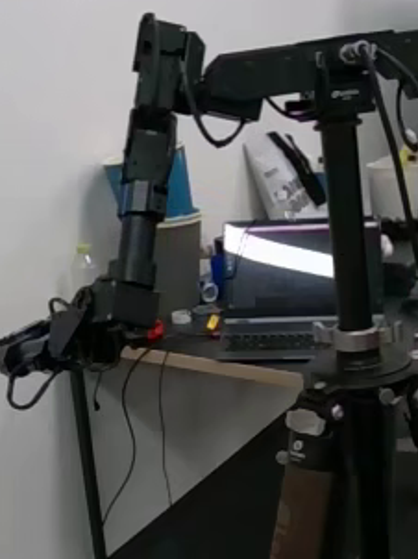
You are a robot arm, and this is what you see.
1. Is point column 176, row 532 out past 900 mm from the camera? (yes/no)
Yes.
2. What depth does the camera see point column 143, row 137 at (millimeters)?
600 mm.
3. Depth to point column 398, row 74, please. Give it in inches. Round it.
24 in.
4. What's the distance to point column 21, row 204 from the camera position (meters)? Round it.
1.57 m.
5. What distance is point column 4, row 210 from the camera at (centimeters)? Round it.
153 cm.
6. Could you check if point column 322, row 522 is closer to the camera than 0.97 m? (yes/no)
Yes.
